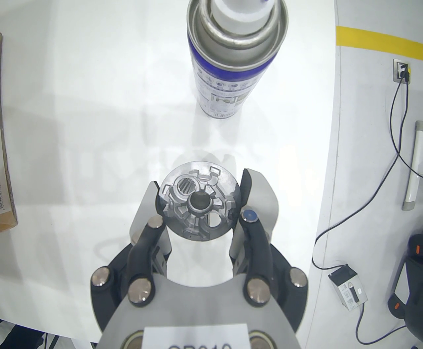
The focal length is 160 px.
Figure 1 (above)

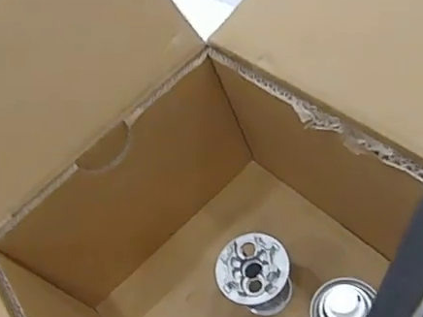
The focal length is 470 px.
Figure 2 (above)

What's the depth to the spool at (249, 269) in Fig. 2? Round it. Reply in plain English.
The spool at (249, 269) in Fig. 2 has a depth from the camera of 15 inches.
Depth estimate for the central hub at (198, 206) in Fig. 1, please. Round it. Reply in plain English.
Seen from the camera, the central hub at (198, 206) in Fig. 1 lies at a depth of 4 inches.
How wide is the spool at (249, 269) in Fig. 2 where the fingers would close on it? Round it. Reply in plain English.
The spool at (249, 269) in Fig. 2 has a width of 2 inches.
